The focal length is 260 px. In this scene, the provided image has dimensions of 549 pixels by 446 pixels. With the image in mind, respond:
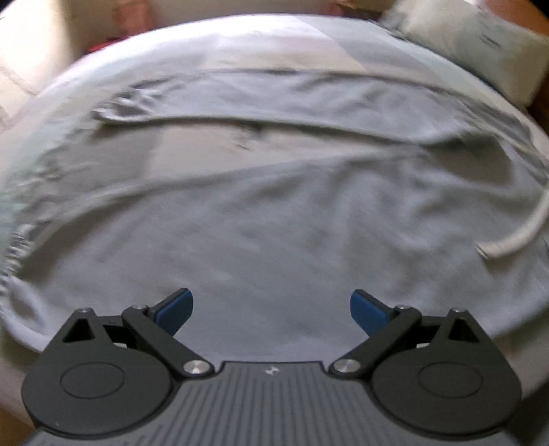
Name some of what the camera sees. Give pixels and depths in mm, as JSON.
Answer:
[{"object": "sweatpants", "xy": [291, 219], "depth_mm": 202}]

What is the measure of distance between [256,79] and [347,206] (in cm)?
28.6

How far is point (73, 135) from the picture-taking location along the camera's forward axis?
11.35 inches

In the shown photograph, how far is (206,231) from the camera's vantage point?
0.631 ft

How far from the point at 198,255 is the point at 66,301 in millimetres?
125

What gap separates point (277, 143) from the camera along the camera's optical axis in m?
0.26

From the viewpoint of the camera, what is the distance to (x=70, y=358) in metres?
0.05

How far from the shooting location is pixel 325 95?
0.34 meters

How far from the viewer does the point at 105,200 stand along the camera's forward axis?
0.688 ft

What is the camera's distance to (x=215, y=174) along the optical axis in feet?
0.75

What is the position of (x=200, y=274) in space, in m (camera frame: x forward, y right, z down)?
(0.173, -0.050, 0.030)

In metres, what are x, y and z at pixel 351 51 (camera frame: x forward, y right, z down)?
(0.529, 0.211, -0.476)

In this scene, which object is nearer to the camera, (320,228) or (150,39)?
(320,228)

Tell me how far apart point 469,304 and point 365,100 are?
32.0 cm

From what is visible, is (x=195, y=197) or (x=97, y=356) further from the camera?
(x=195, y=197)

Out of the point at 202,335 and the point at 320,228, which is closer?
the point at 202,335

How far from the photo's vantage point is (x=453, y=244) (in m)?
0.19

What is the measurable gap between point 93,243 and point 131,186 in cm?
6.7
